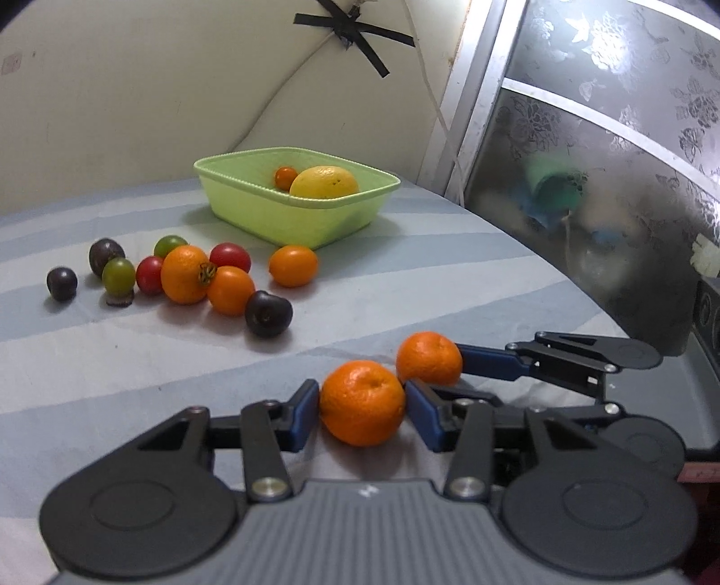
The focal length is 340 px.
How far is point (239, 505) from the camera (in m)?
0.052
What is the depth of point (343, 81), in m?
0.439
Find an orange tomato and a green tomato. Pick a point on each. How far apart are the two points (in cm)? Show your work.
Orange tomato: at (293, 265), depth ≈ 22.1 cm
Green tomato: at (118, 273), depth ≈ 17.2 cm
Offset in the image plane ≈ 11.1 cm
Depth offset = 22.1 − 17.2 = 4.9 cm
Straight-line distance = √(offset in the image plane² + depth offset²) = √(11.1² + 4.9²) = 12.1 cm
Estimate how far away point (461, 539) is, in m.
0.044
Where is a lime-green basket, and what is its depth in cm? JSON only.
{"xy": [243, 195], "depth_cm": 24.8}
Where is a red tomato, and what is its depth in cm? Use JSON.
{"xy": [226, 254], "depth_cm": 20.8}
